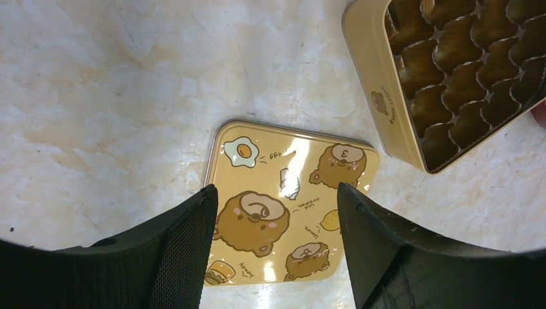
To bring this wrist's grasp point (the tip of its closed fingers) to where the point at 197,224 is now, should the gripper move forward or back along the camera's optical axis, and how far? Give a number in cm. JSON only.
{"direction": "back", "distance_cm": 4.2}

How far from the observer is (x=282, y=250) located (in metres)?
0.315

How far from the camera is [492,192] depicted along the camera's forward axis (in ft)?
1.391

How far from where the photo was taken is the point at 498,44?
0.854 ft

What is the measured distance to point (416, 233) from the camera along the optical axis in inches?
3.33

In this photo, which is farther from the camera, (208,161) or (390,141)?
(390,141)

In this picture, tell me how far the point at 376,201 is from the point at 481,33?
206 mm

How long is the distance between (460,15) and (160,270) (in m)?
0.295

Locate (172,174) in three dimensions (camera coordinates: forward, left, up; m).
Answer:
(0.258, 0.097, -0.019)

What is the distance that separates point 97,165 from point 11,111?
6.7cm

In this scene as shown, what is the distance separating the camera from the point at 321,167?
0.290 metres

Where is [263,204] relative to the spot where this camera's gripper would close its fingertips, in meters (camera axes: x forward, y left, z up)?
(0.135, 0.015, -0.032)

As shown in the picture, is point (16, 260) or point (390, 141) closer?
point (16, 260)

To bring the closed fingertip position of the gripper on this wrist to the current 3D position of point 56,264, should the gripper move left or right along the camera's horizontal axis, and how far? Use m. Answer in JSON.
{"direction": "left", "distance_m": 0.033}

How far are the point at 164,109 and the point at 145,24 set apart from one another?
6.6 centimetres

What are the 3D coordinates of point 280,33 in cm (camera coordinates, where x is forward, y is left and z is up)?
(24.4, -0.2, 10.6)

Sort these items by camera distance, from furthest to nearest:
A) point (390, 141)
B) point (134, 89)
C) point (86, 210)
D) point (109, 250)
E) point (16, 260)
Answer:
point (390, 141), point (86, 210), point (134, 89), point (109, 250), point (16, 260)

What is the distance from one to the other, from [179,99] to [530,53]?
1.138 feet

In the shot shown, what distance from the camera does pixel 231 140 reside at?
0.823 ft

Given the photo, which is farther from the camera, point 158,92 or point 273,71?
point 273,71

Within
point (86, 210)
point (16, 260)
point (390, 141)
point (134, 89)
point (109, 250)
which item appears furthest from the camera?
point (390, 141)

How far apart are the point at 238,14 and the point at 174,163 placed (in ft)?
0.462

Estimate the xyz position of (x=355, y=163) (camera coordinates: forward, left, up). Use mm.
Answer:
(301, -84, -10)

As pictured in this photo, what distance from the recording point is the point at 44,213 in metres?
0.234

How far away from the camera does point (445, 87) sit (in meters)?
0.255

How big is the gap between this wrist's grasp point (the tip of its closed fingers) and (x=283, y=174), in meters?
0.131

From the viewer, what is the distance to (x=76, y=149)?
22.5 cm
